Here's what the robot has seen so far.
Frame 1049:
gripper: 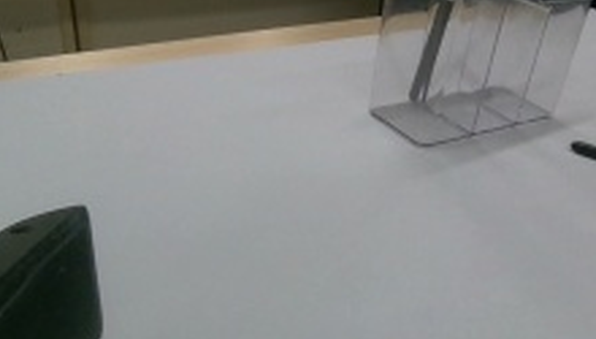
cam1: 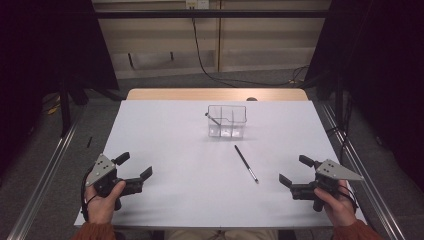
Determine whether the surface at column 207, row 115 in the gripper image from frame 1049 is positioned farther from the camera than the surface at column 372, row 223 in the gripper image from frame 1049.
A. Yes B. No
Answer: A. Yes
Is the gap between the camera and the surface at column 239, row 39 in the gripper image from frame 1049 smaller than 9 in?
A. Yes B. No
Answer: B. No
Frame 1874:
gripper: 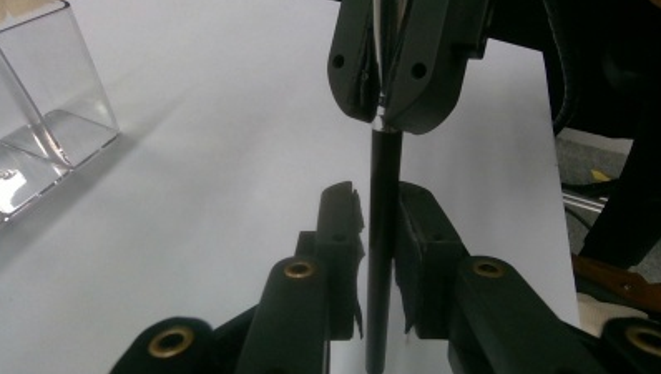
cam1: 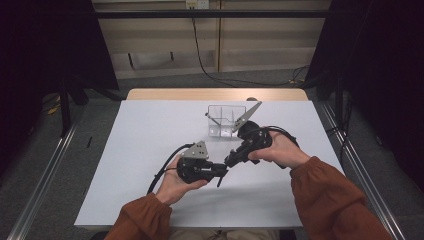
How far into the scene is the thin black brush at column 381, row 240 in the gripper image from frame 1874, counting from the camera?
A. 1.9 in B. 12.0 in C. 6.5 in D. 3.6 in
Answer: D. 3.6 in
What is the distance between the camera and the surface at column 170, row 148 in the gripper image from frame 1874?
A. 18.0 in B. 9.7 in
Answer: B. 9.7 in
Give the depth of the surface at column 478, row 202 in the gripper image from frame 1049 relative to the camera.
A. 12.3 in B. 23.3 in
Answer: A. 12.3 in
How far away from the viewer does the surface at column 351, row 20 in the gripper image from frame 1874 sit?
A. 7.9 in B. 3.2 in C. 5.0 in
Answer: B. 3.2 in
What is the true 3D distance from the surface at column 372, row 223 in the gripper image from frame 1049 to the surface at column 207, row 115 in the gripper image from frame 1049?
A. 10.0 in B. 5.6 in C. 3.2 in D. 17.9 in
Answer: B. 5.6 in
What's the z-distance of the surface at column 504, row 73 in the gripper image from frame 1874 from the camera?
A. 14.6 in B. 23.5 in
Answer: A. 14.6 in
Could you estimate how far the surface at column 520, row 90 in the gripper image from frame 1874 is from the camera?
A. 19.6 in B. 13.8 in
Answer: B. 13.8 in
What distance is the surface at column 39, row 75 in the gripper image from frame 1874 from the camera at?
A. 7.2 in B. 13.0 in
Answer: A. 7.2 in
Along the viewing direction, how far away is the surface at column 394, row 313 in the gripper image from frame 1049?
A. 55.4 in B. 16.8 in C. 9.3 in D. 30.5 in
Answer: C. 9.3 in
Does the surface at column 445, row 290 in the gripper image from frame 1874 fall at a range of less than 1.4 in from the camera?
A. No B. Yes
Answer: A. No
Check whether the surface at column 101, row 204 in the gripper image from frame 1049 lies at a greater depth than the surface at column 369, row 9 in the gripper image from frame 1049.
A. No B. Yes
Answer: A. No
